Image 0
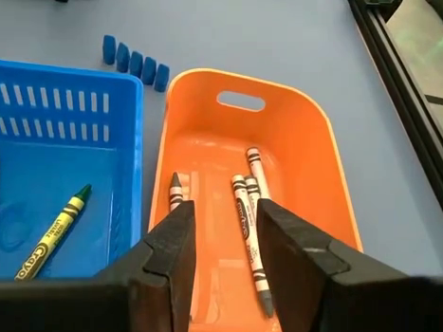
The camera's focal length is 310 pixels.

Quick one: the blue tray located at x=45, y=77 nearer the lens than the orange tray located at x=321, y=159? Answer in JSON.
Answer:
{"result": true}
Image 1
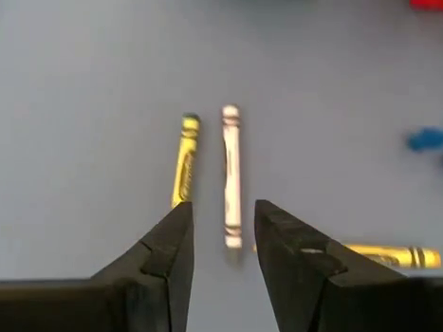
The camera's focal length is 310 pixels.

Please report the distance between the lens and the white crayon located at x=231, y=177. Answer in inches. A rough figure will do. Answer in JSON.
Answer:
{"result_in": 7}
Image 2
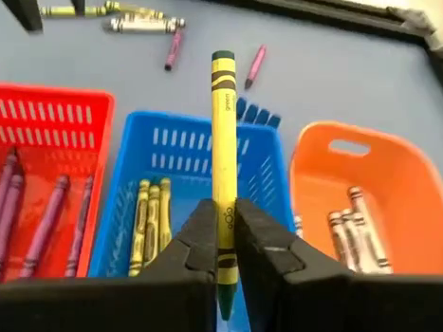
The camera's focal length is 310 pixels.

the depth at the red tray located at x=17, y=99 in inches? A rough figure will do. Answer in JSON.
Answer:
{"result_in": 8}
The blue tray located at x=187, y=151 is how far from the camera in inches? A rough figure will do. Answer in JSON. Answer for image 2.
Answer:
{"result_in": 10}
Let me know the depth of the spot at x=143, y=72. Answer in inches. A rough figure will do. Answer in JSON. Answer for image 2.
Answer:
{"result_in": 13}
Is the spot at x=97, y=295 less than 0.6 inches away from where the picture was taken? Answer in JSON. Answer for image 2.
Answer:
{"result": false}
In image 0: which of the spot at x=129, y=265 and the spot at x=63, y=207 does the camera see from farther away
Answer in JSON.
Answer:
{"result": "spot at x=63, y=207"}
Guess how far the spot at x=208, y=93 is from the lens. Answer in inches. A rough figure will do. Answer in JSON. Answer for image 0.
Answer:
{"result_in": 8}
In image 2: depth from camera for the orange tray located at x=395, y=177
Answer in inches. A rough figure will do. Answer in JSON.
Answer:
{"result_in": 10}
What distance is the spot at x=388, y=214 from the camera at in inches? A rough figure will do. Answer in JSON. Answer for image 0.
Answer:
{"result_in": 10}
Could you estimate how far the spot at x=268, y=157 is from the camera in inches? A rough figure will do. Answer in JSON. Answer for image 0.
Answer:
{"result_in": 9}
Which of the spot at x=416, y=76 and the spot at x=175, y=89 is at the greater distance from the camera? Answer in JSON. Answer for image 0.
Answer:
{"result": "spot at x=416, y=76"}
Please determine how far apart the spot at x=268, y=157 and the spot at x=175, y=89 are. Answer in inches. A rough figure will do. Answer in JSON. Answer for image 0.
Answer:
{"result_in": 4}
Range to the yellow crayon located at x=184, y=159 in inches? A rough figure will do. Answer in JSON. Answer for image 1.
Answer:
{"result_in": 7}
